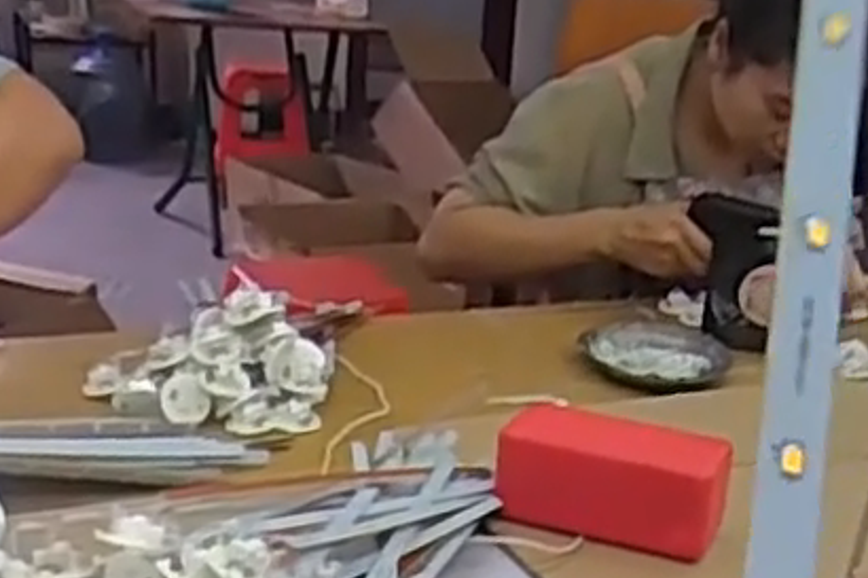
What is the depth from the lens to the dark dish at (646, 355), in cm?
127.5
